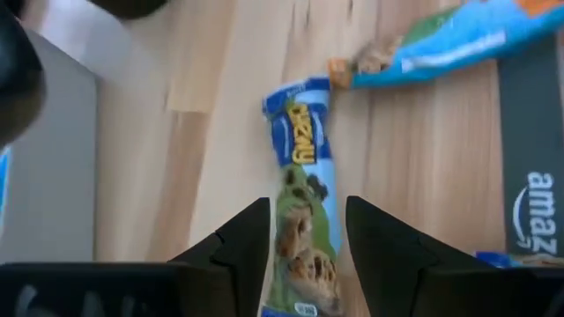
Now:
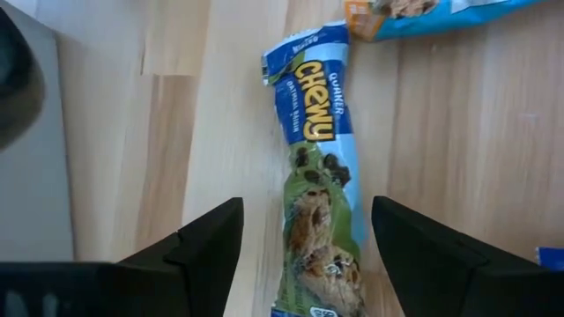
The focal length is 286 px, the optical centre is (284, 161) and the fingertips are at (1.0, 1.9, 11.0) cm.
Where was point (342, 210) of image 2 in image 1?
[321, 219]
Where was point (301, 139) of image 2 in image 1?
[290, 162]
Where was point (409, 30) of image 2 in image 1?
[374, 82]
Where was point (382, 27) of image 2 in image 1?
[354, 79]
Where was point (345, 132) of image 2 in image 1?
[324, 157]
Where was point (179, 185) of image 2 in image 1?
[189, 199]
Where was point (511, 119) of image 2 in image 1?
[456, 151]
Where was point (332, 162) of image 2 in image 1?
[314, 181]
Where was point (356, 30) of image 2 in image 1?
[335, 80]
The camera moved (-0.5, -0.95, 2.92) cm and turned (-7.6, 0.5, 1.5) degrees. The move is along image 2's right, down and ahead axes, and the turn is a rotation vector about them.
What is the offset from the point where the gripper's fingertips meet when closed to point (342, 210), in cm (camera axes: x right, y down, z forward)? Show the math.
Match in image 1: (321, 219)
Lens distortion: small
Without the rotation = (321, 219) rotated by (7.6, -0.5, -1.5) degrees = (319, 179)
Parallax in y = 179 - 210 = -31 px
Pixels from centre = 179 - 161 = 18 px
Depth = (focal length * move down - pixels from centre * move ahead) / parallax = (286 * (-0.95) - 18 * 2.92) / (-31) = (-271.7 - 52.56) / (-31) = -324.26 / (-31) = 10.5 cm
Right of the camera = (x - centre x) * depth / focal length = (342 - 284) * 10.5 / 286 = 2.1 cm
Down from the camera = (y - centre y) * depth / focal length = (210 - 161) * 10.5 / 286 = 1.8 cm
From the fingertips = (right, down, depth) - fingertips = (2.1, 1.8, 10.5) - (1.0, 1.9, 11.0) = (1.1, -0.1, -0.5) cm
Is that point where the fingertips would close? yes
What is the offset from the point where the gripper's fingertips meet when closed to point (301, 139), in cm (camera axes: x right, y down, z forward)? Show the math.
Match in image 1: (290, 162)
Lens distortion: small
Without the rotation = (290, 162) rotated by (7.6, -0.5, -1.5) degrees = (287, 124)
Parallax in y = 124 - 139 = -15 px
Pixels from centre = 124 - 161 = -37 px
Depth = (focal length * move down - pixels from centre * move ahead) / parallax = (286 * (-0.95) - (-37) * 2.92) / (-15) = (-271.7 - (-108.04)) / (-15) = -163.66 / (-15) = 10.9 cm
Right of the camera = (x - centre x) * depth / focal length = (301 - 284) * 10.9 / 286 = 0.6 cm
Down from the camera = (y - centre y) * depth / focal length = (139 - 161) * 10.9 / 286 = -0.8 cm
From the fingertips = (right, down, depth) - fingertips = (0.6, -0.8, 10.9) - (1.0, 1.9, 11.0) = (-0.4, -2.7, -0.1) cm
Is that point where the fingertips would close? no
